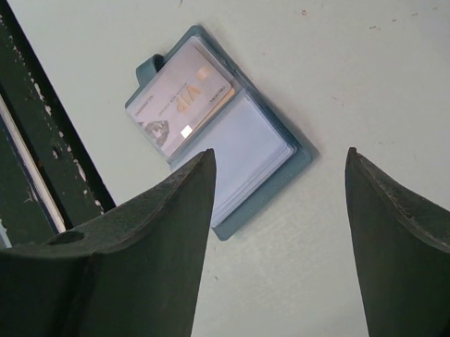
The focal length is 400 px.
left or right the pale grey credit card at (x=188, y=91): Left
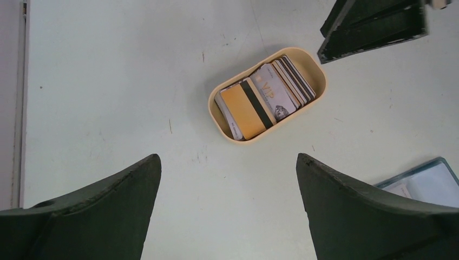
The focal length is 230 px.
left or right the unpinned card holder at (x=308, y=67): Right
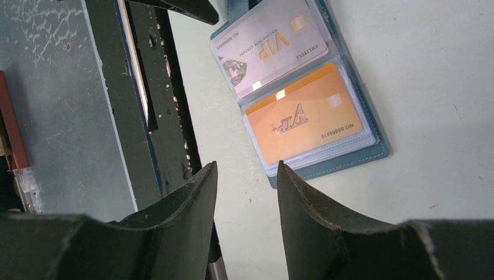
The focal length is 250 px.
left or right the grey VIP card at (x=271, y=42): Right
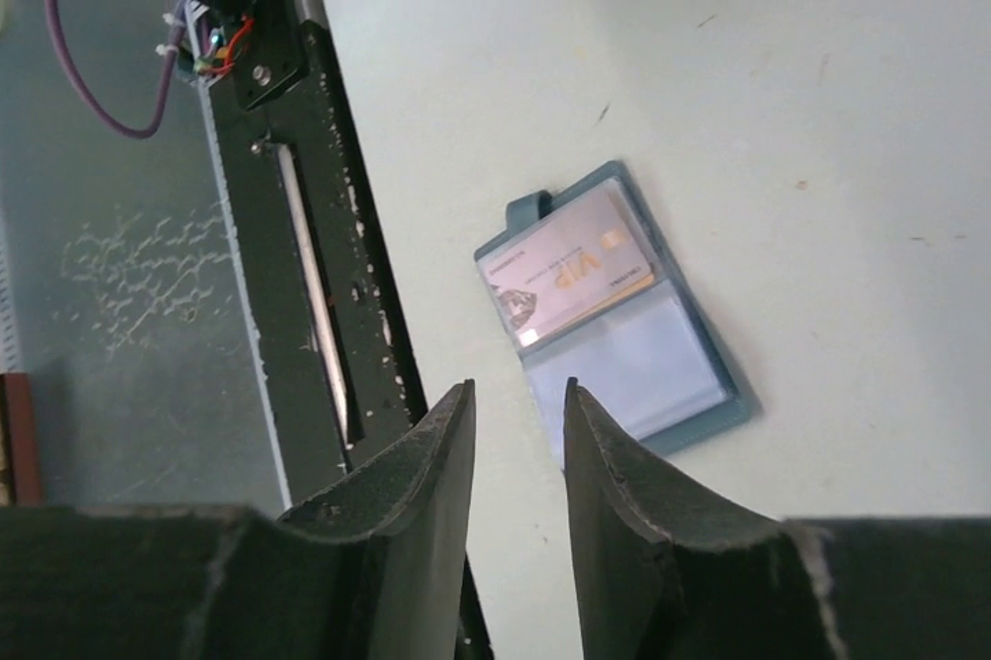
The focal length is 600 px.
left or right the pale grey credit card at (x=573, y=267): Right
